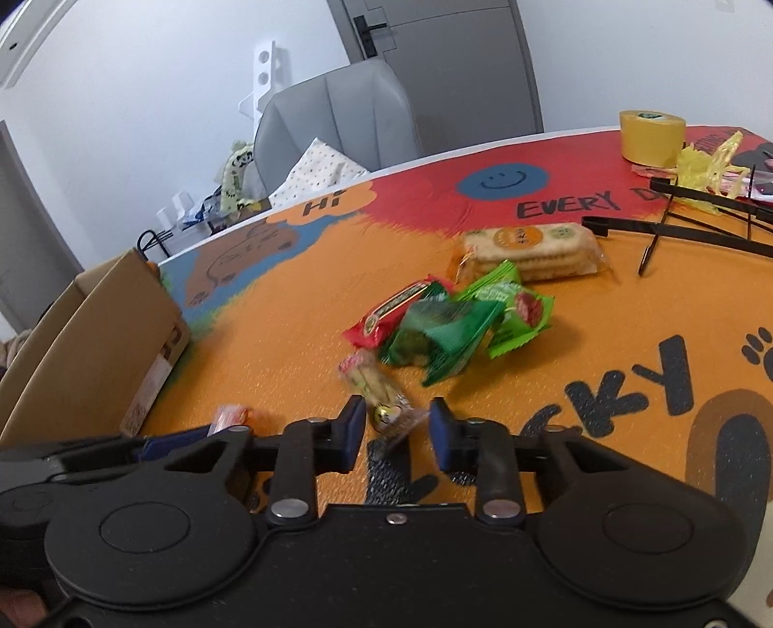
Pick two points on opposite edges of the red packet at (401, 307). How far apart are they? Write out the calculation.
True size ≈ 6.4 cm
Edges: (352, 344), (441, 278)
Apparent size = √((441 − 352)² + (344 − 278)²) = 111 px
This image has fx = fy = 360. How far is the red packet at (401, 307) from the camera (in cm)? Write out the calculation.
Depth = focal length × true size ÷ apparent size = 360 × 6.4 ÷ 111 = 20.8 cm
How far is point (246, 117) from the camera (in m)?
1.565
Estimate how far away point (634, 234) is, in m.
0.221
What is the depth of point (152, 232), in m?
1.939
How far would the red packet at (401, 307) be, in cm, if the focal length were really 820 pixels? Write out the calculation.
Depth = focal length × true size ÷ apparent size = 820 × 6.4 ÷ 111 = 47.3 cm
